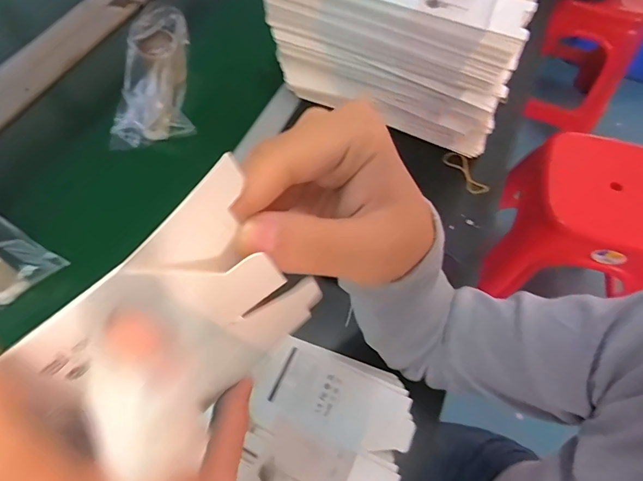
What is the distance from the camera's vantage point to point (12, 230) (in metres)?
0.465

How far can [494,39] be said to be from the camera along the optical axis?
0.398 m

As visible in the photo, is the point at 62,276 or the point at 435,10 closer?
the point at 435,10

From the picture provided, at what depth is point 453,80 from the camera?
45.2 cm

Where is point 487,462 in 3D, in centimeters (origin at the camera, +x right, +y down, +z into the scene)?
(17.9, 24.0, 45.0)

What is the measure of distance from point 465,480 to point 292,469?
0.226 meters

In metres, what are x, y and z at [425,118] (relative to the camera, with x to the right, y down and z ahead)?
(0.133, -0.156, 0.537)

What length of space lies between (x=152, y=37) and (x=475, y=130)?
453 mm

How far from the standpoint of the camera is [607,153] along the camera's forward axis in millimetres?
912

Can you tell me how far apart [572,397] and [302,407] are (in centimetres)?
19.8

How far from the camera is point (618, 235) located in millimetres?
831

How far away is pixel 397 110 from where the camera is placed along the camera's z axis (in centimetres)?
54.5

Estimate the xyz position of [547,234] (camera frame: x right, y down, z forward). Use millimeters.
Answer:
(473, -13, 875)

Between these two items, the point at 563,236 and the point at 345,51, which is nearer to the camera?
the point at 345,51

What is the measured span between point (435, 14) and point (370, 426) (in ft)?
1.263

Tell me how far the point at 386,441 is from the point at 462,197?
0.314m

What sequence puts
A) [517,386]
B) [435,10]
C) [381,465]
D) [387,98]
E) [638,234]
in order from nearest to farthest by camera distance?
[517,386], [381,465], [435,10], [387,98], [638,234]

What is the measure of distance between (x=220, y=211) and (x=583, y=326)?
24.0 cm

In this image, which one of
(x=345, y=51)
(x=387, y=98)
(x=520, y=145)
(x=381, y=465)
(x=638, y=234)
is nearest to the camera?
(x=381, y=465)

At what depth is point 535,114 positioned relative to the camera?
1471 millimetres

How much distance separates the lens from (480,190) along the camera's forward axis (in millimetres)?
538

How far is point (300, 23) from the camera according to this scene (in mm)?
473

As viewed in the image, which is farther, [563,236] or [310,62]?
[563,236]
